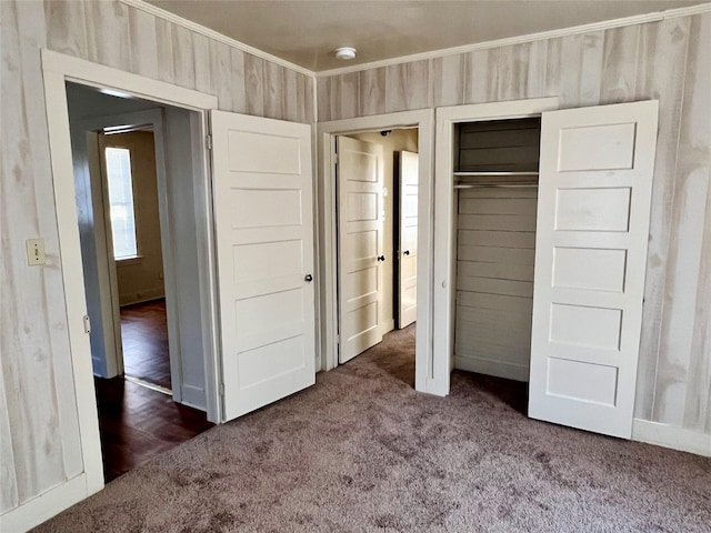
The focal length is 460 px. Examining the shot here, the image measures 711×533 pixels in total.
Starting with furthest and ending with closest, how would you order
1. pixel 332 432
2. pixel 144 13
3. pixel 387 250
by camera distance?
pixel 387 250 → pixel 332 432 → pixel 144 13

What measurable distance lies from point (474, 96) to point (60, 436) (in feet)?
10.4

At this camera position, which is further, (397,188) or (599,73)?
(397,188)

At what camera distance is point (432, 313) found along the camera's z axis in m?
3.54

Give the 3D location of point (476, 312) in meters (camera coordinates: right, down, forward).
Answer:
(1.06, 0.40, 4.07)

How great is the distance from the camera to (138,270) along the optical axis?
23.0 feet

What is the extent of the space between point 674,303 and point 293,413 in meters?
2.54

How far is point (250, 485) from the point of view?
2482mm

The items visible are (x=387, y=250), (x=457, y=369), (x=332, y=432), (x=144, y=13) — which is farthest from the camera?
(x=387, y=250)

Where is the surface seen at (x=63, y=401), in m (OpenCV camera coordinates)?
(-1.43, 0.66, 2.28)

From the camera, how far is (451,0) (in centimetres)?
246

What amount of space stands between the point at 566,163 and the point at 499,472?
1865 millimetres

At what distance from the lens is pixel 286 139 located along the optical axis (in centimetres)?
333

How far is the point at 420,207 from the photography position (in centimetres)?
346

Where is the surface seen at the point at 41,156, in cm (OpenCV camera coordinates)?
(-142, -50, 211)

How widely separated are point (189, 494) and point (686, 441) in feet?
9.45

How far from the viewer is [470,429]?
3.08 metres

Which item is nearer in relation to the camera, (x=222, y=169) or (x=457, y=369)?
(x=222, y=169)

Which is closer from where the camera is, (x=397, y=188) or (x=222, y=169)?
(x=222, y=169)

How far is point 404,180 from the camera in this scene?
5117mm

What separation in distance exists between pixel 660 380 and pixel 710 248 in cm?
84

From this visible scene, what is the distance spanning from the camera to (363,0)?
244 cm

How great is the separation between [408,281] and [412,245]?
41 cm
